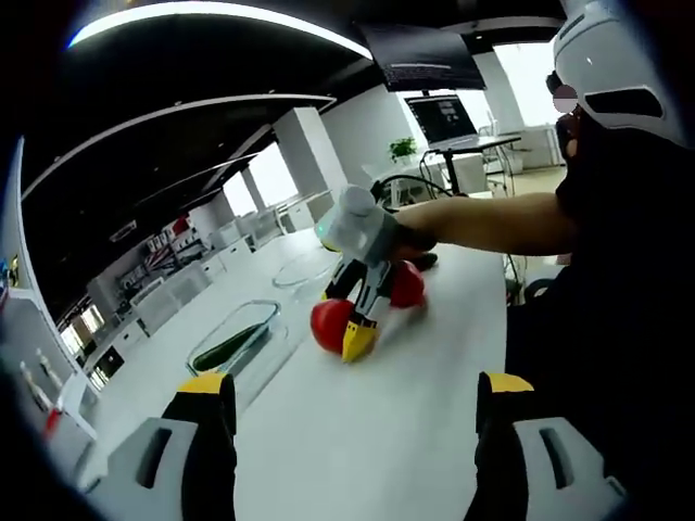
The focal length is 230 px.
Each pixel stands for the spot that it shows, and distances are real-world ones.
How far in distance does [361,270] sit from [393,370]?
14.6cm

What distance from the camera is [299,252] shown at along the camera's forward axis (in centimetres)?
82.9

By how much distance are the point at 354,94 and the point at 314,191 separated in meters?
2.312

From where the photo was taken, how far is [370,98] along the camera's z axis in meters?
3.787

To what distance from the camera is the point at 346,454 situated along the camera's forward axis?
16.0 cm

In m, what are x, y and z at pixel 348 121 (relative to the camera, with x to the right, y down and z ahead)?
(-0.161, -3.090, 4.263)

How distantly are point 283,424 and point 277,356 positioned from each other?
13.5 centimetres

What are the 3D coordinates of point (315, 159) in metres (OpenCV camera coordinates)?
(-0.729, -1.919, 3.834)

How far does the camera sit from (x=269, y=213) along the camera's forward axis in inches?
109.80

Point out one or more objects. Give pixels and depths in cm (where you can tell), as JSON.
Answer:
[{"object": "loose cucumber", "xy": [426, 261]}, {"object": "bowl", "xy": [302, 271], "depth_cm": 62.7}, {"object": "rectangular container", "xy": [234, 345], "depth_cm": 33.3}]

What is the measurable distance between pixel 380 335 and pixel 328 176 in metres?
4.182

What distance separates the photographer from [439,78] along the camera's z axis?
644mm

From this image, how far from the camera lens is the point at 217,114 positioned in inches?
98.95

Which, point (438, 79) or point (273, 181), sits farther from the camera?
point (273, 181)

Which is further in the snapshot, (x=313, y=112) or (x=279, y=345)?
(x=313, y=112)

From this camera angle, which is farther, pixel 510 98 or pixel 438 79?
pixel 510 98

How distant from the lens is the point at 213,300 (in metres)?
0.753

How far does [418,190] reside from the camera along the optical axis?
242.3 centimetres
